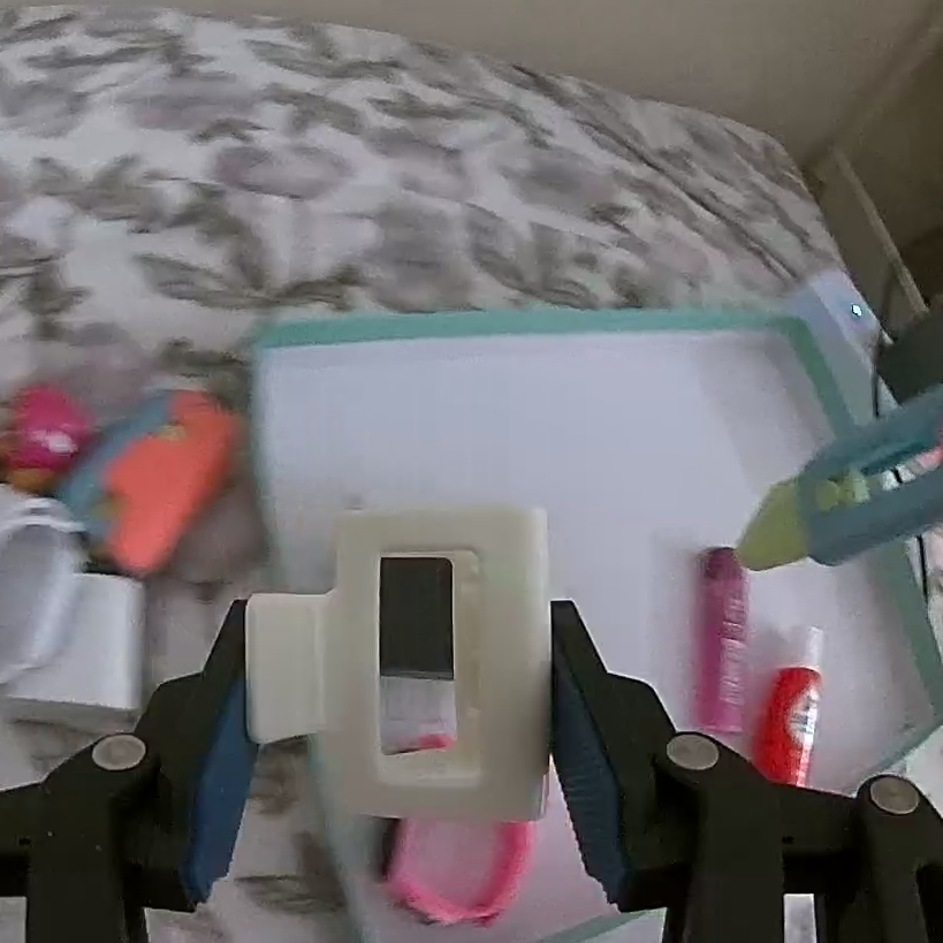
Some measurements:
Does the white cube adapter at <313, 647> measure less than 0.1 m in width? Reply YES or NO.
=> YES
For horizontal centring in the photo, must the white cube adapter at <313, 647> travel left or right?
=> right
